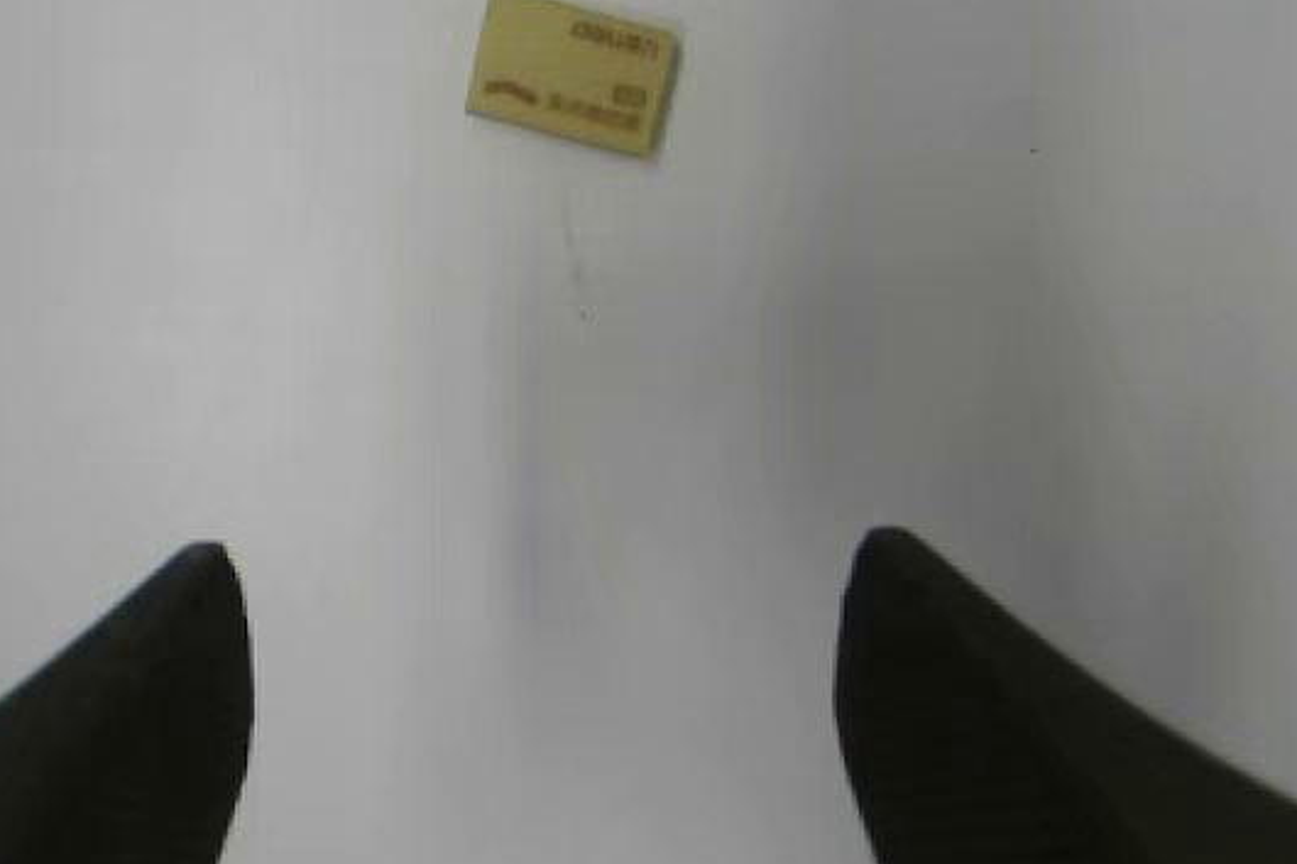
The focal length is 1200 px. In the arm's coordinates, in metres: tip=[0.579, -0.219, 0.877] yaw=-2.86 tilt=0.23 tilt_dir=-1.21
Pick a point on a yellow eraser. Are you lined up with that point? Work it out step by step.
Yellow eraser: pixel (564, 69)
Where the gripper would land: (552, 416)
Error right in the picture ≈ 0.002 m
Error up in the picture ≈ 0.059 m
Picture right, in the arm's axes = (cos(yaw), sin(yaw)) = (cos(-2.86), sin(-2.86)) = (-0.961, -0.278)
Picture up, in the arm's axes = (-sin(yaw), cos(yaw)) = (0.278, -0.961)
Move = error right · picture right + error up · picture up = 0.002 · (-0.961, -0.278) + 0.059 · (0.278, -0.961) = (0.014, -0.057) m
Target = tip + move = (0.579, -0.219) + (0.014, -0.057) = (0.593, -0.276) m
Length of the move = √(0.014² + (-0.057)²) = 0.059 m
Lined up (within 0.02 m)? 0.059 ≥ 0.02, so no
